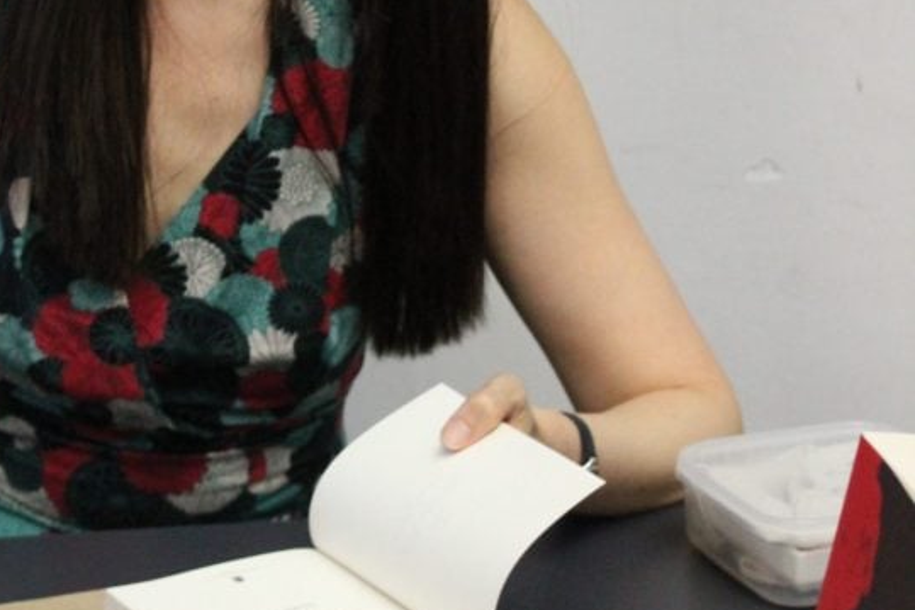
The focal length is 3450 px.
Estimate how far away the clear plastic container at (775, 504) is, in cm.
162.4
